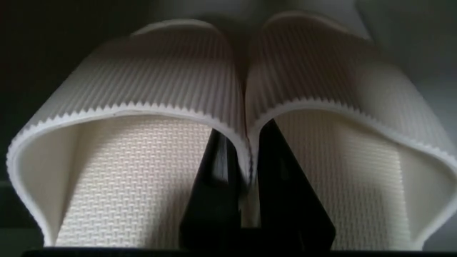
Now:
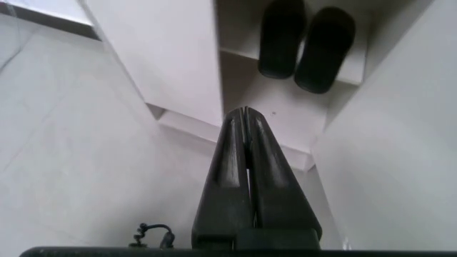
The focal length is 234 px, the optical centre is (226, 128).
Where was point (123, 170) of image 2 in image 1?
out of view
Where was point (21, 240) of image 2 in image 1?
out of view
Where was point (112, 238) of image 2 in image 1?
out of view
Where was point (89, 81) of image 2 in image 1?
out of view
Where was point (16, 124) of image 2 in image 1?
out of view
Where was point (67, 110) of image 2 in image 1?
out of view
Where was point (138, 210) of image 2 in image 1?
out of view
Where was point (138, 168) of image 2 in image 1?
out of view
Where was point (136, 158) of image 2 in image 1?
out of view
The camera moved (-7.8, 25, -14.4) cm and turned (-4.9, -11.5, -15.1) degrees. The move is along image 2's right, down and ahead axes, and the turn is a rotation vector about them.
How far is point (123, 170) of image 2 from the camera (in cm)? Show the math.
Same point in image 1: out of view, so can't triangulate
Depth ≈ 82.1 cm
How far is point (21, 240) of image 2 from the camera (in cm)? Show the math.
Same point in image 1: out of view, so can't triangulate
Depth ≈ 76.8 cm
